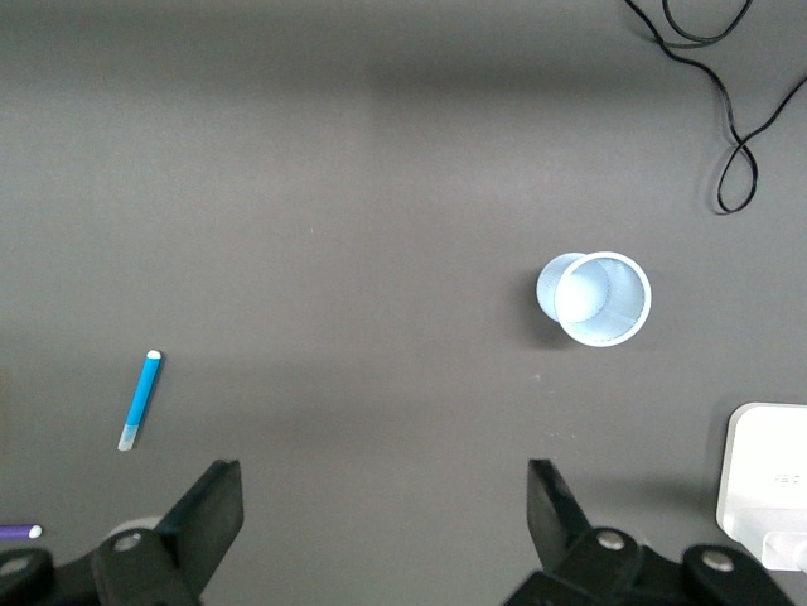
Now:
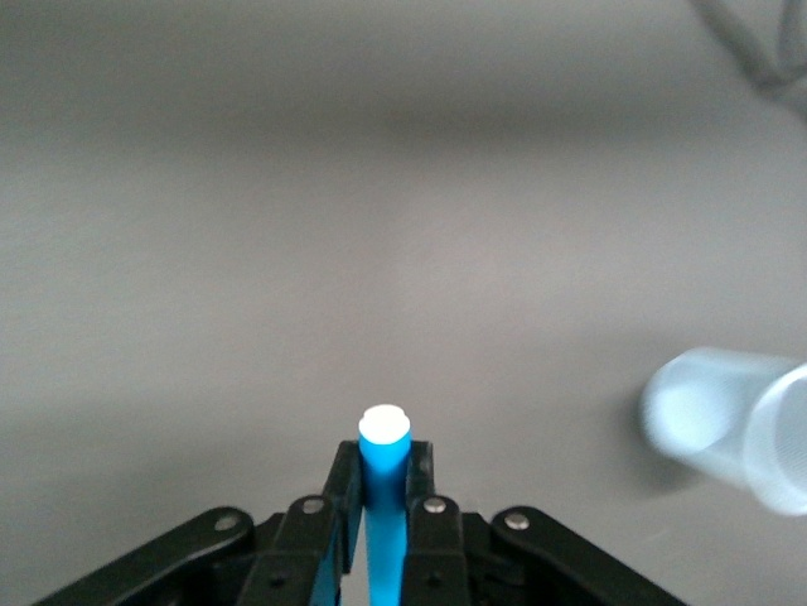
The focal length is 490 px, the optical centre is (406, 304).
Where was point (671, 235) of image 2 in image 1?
[576, 164]
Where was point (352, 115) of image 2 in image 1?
[350, 75]
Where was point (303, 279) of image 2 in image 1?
[314, 176]
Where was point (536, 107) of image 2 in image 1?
[476, 68]
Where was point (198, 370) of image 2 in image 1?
[253, 223]
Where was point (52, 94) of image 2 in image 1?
[189, 64]
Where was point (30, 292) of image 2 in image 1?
[174, 172]
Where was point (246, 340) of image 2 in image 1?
[280, 209]
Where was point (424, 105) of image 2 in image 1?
[397, 68]
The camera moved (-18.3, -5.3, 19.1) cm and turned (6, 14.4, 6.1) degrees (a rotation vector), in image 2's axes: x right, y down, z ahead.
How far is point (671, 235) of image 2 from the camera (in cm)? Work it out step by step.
In image 1: (576, 164)
Lens distortion: small
Without the rotation = (576, 164) rotated by (-6, -14.4, -6.1) degrees = (432, 214)
Parallax in x = 432 − 671 = -239 px
Pixels from centre = 432 − 406 = 26 px
Depth = (focal length × move right − pixels from centre × move ahead) / parallax = (490 × (-18.3) − 26 × 19.1) / (-239) = (-8967 − 496.6) / (-239) = -9463.6 / (-239) = 39.6 cm
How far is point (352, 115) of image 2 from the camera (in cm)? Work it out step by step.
In image 1: (350, 75)
Lens distortion: small
Without the rotation = (350, 75) rotated by (-6, -14.4, -6.1) degrees = (202, 136)
Parallax in x = 202 − 352 = -150 px
Pixels from centre = 202 − 406 = -204 px
Depth = (focal length × move right − pixels from centre × move ahead) / parallax = (490 × (-18.3) − (-204) × 19.1) / (-150) = (-8967 − (-3896.4)) / (-150) = -5070.6 / (-150) = 33.8 cm
